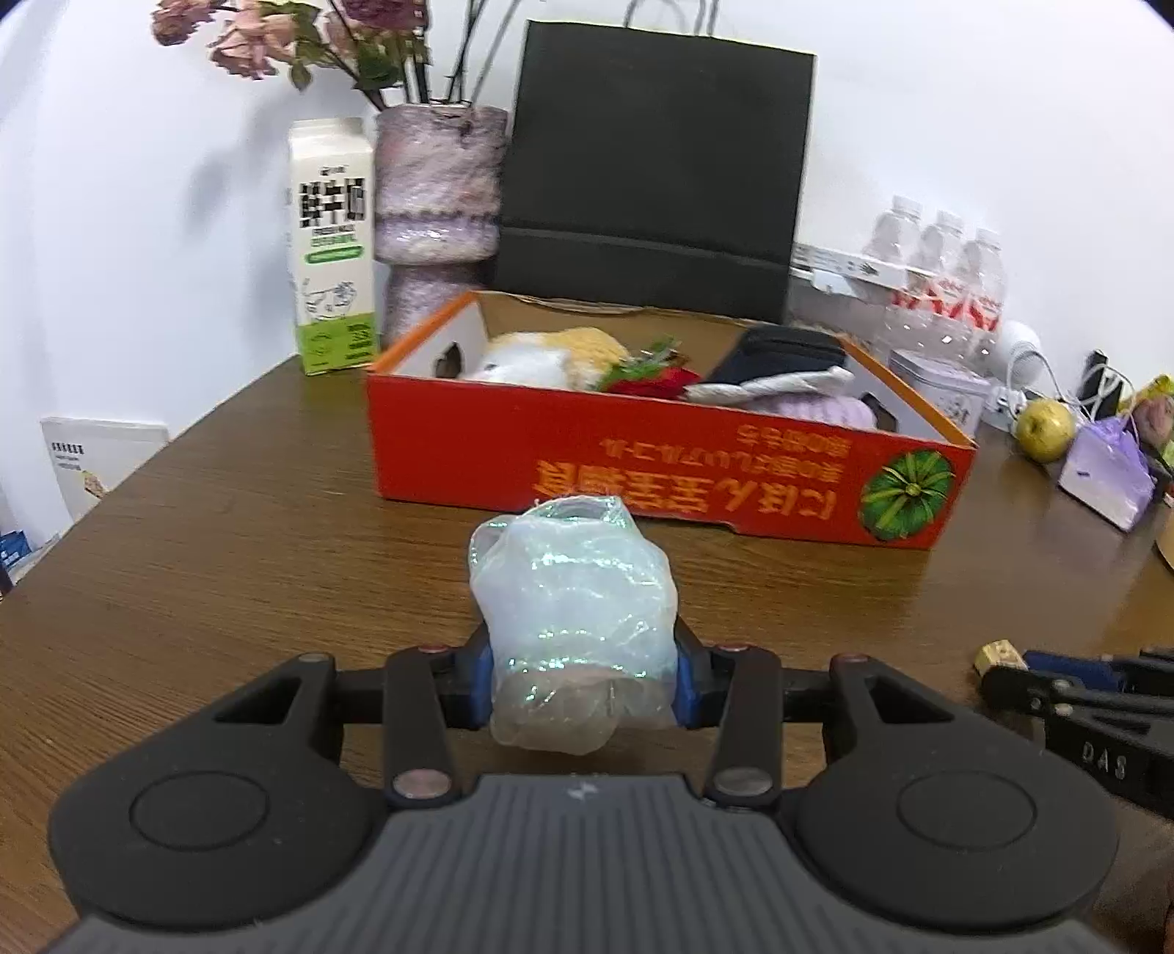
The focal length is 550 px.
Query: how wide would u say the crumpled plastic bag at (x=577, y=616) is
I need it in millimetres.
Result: 43 mm.
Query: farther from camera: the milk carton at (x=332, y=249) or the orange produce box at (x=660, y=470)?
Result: The milk carton.
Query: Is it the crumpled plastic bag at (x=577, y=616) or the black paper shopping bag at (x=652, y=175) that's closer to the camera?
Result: The crumpled plastic bag.
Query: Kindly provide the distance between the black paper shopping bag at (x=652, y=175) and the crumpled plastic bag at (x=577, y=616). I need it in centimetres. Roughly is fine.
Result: 41 cm.
